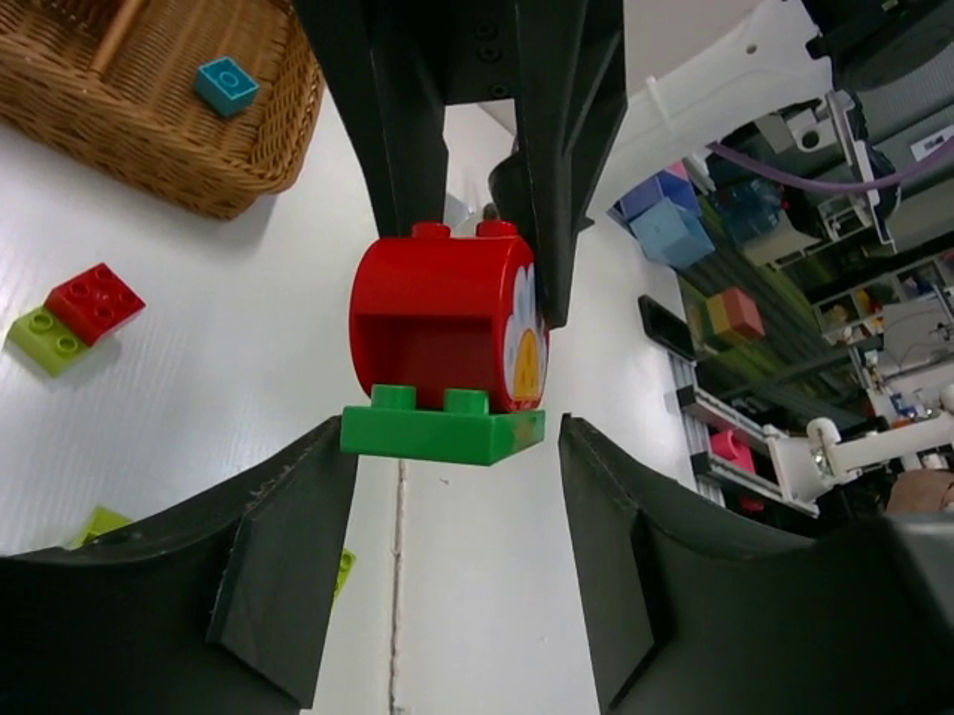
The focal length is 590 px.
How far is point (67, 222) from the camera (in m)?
0.34
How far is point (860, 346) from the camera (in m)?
2.79
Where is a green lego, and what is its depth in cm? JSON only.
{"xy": [38, 334], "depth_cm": 29.6}
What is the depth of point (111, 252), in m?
0.36
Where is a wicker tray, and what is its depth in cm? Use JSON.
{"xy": [134, 119], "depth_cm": 33.2}
